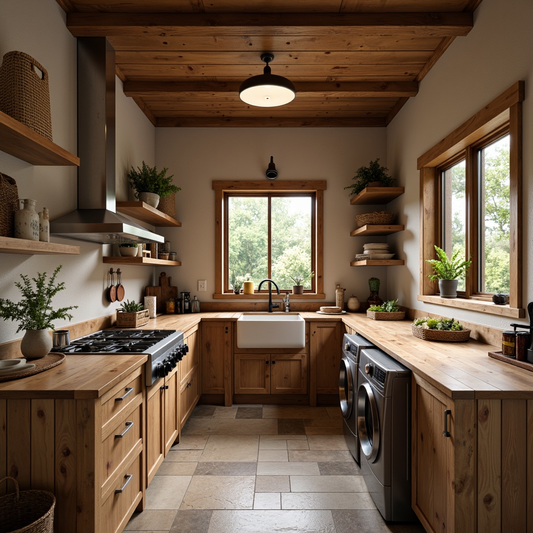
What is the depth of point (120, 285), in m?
3.172
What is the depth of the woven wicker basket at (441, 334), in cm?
234.4
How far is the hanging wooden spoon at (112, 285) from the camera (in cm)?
304.1
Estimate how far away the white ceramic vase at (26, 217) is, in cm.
169.6
